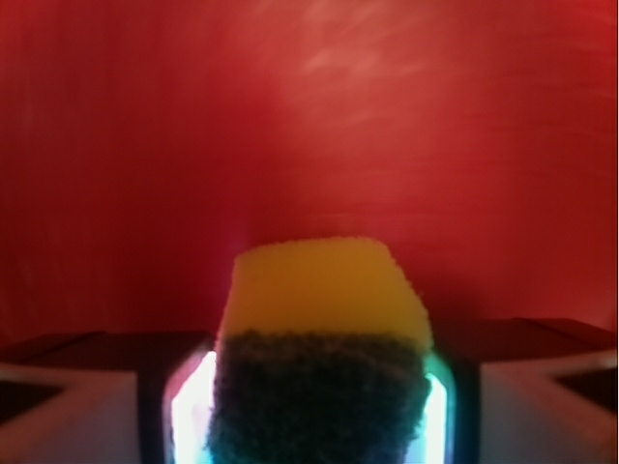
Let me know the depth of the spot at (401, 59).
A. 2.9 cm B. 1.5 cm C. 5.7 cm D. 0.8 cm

C

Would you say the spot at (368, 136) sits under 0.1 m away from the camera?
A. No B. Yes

B

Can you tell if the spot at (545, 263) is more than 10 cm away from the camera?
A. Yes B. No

B

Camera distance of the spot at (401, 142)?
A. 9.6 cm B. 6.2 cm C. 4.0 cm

B

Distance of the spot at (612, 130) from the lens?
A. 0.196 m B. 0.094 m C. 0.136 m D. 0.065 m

D

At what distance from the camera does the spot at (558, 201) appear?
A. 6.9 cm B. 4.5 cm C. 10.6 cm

A

